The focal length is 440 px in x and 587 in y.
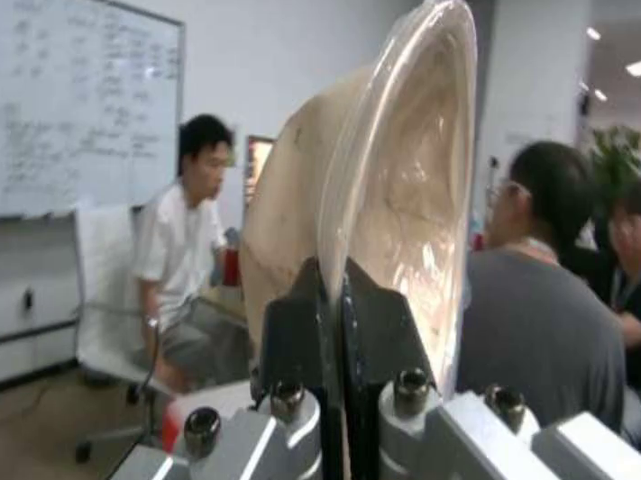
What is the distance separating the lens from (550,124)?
164.82 inches

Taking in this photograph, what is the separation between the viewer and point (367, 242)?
0.192 meters

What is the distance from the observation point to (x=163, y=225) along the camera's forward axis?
171.6cm

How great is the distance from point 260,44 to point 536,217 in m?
2.685

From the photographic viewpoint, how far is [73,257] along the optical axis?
249.7 centimetres

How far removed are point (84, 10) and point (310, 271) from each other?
259.5 cm

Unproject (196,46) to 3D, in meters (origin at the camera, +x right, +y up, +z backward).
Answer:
(-0.825, 0.962, -2.864)

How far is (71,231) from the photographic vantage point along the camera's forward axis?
246.0 centimetres

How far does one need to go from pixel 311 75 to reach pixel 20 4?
2.300 meters

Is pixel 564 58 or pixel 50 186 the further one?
pixel 564 58

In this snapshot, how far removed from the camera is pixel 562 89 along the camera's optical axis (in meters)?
4.147

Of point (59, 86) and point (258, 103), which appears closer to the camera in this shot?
point (59, 86)

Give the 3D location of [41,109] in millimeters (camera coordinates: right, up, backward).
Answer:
(-1398, 492, -2099)

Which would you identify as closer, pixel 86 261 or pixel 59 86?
pixel 86 261

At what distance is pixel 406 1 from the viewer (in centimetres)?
497.7

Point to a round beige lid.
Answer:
(390, 194)

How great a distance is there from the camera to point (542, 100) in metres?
4.215

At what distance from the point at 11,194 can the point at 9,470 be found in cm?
96.7
